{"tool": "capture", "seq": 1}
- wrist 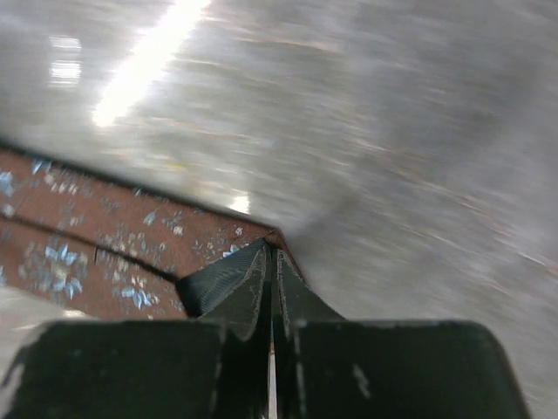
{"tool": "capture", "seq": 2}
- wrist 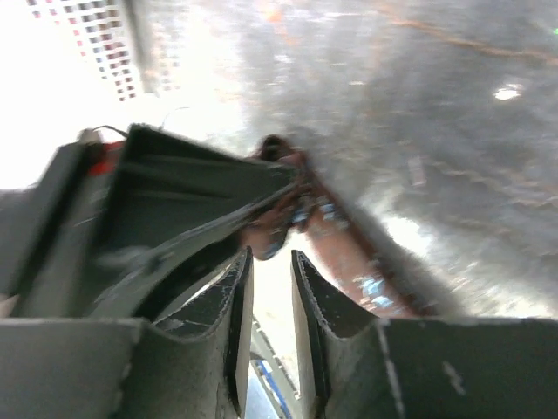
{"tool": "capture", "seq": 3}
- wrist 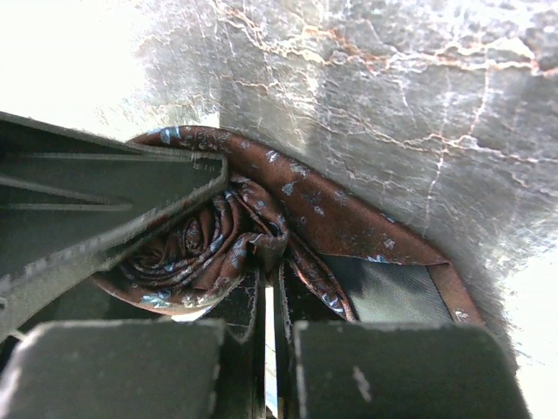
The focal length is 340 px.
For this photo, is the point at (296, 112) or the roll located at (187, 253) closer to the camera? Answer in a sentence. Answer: The point at (296, 112) is the nearer one.
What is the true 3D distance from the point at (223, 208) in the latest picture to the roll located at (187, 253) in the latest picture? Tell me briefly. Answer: Close to 2.6 centimeters.
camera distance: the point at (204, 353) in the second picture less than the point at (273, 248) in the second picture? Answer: yes
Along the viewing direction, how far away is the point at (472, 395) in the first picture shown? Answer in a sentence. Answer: The camera is 3.0 centimeters from the point at (472, 395) in the first picture shown.
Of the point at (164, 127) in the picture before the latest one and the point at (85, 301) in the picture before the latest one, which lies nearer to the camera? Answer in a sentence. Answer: The point at (85, 301) in the picture before the latest one is nearer.
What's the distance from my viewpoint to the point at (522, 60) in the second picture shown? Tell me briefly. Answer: Maybe 8.0 centimeters.
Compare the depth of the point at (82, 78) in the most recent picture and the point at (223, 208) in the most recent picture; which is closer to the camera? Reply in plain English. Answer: The point at (223, 208) in the most recent picture, by the look of it.
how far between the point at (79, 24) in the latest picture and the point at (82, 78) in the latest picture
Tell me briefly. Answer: About 4.8 centimeters apart.
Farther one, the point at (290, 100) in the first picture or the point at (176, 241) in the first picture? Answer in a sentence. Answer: My answer is the point at (176, 241) in the first picture.
